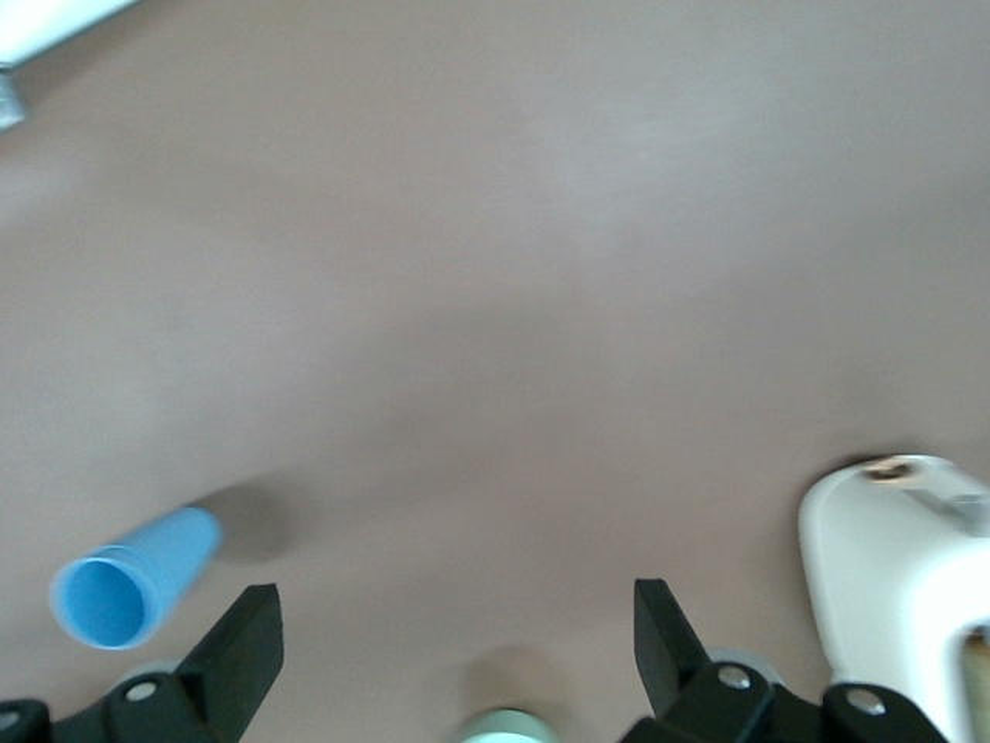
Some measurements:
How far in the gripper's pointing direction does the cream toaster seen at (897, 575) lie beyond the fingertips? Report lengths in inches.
9.4 in
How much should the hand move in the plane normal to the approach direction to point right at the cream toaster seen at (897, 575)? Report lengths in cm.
right by 29.3 cm and down by 11.0 cm
